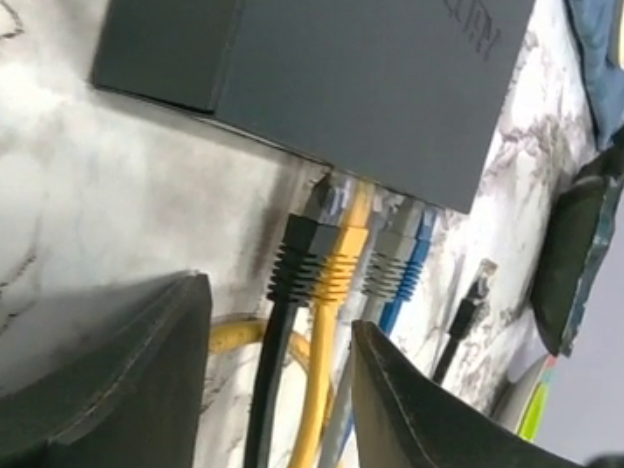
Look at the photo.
> If the robot turns its camera a little to the left, does the blue plug @ (413,269) move toward the middle of the view?
no
> If a box is put right beside the yellow plug @ (346,233) on its left-hand side in the picture, is it horizontally closer to the loose black plug @ (479,282) than the yellow plug @ (346,233) is?
no
> After exchanging the two side halves of this picture, would the right half contain the loose black plug @ (479,282)?
no
> To bring the camera into contact with one of the loose black plug @ (479,282) or the blue plug @ (413,269), which needs more travel?
the loose black plug
> Which way should the gripper move sideways to bump into the blue plug @ (413,269), right or left, from the camera's view?
right
